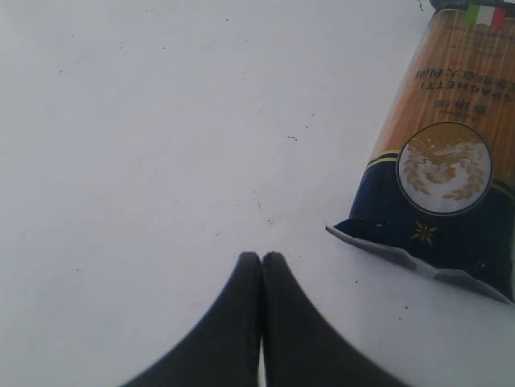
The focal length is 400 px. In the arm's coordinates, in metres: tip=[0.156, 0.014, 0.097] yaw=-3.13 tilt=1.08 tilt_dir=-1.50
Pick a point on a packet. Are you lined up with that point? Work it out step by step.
Packet: pixel (451, 154)
Spot straight below the gripper: (287, 380)
Gap right in the image: about 0.109 m
Gap up in the image: about 0.118 m
Image right, in the arm's axes = (cos(yaw), sin(yaw)) = (cos(-3.13), sin(-3.13)) = (-1.000, -0.012)
Image up, in the arm's axes = (-sin(yaw), cos(yaw)) = (0.012, -1.000)
Move = gap right * image right + gap up * image up = 0.109 * (-1.000, -0.012) + 0.118 * (0.012, -1.000) = (-0.108, -0.119) m
Target = tip + move = (0.156, 0.014) + (-0.108, -0.119) = (0.048, -0.105) m
Length of the move = sqrt((-0.108)^2 + (-0.119)^2) = 0.161 m
Lined up (within 0.02 m)? 0.161 >= 0.02, so no
